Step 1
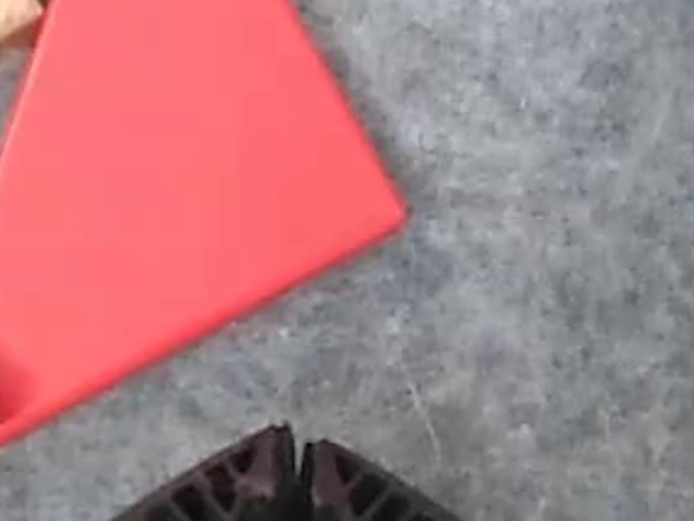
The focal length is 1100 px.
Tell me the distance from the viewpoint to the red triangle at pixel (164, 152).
13.6 centimetres.
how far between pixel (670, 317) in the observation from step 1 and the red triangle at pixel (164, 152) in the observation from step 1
6.7 centimetres.
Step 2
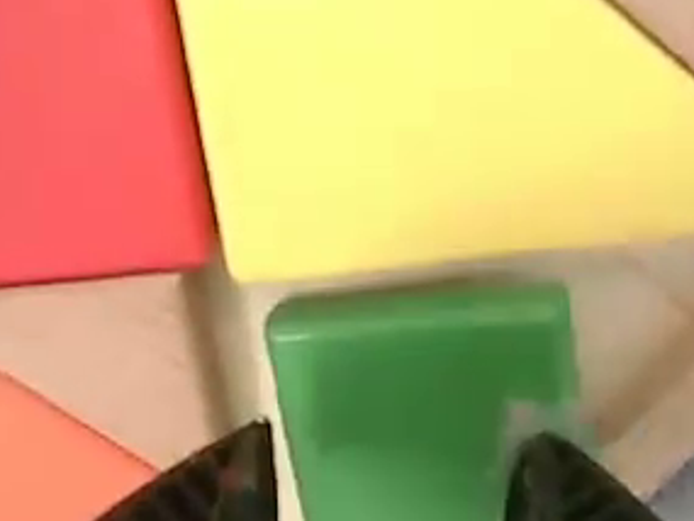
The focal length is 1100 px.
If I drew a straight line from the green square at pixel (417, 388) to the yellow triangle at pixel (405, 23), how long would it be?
4.4 centimetres.
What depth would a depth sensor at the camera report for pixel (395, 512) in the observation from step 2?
14.2 centimetres.
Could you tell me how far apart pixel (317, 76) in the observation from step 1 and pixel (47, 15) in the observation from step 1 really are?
3.4 centimetres.
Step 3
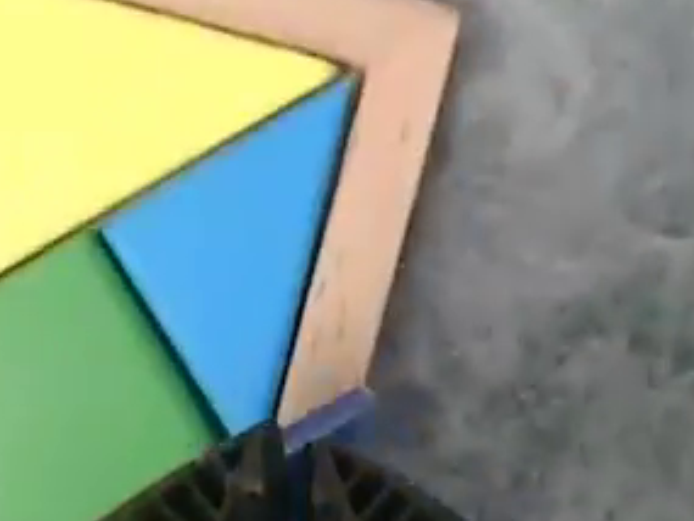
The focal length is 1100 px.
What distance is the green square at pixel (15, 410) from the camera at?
13.8 centimetres.
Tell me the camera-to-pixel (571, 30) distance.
14.5 centimetres.
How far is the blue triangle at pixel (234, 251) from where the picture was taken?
13.9 centimetres.
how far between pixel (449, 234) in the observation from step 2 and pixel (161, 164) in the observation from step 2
3.4 centimetres.
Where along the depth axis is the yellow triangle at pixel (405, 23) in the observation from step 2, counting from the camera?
11.8 centimetres.
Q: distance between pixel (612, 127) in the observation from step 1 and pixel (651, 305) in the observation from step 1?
2.3 centimetres.
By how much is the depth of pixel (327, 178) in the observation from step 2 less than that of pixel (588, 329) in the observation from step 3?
2.2 centimetres.
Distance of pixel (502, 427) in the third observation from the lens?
14.7 centimetres.
